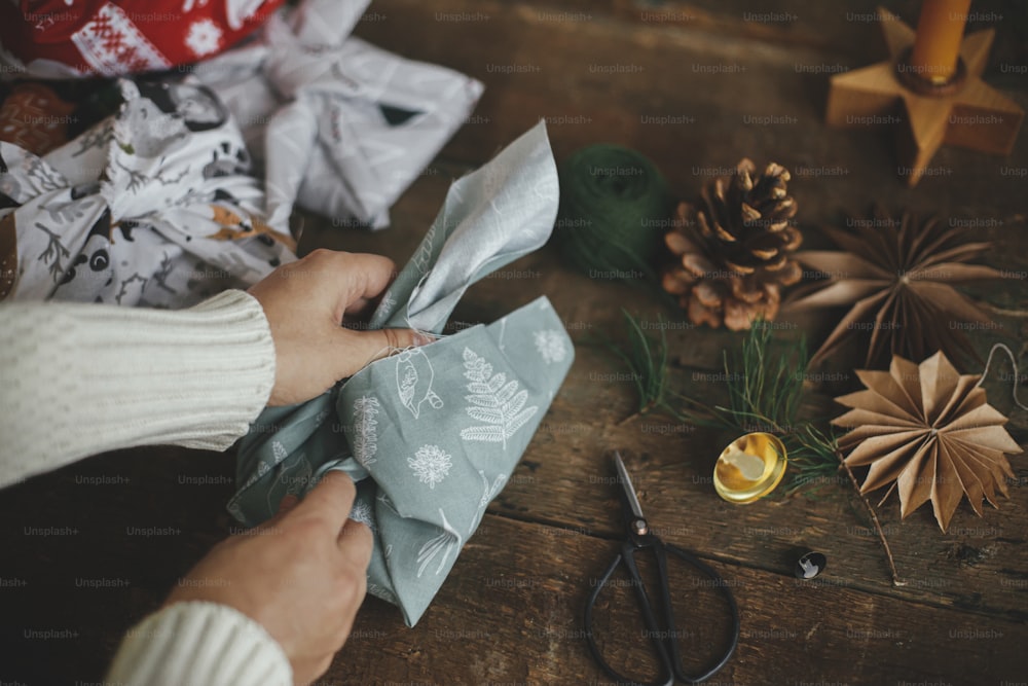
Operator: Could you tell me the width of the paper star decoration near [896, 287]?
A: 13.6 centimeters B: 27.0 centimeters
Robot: A: 13.6 centimeters
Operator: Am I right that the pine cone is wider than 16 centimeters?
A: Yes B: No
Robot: B: No
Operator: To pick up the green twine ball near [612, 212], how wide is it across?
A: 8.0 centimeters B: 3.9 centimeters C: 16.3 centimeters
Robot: A: 8.0 centimeters
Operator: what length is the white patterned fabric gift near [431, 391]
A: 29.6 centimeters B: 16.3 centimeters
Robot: A: 29.6 centimeters
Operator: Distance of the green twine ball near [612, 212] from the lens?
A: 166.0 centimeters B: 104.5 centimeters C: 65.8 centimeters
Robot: C: 65.8 centimeters
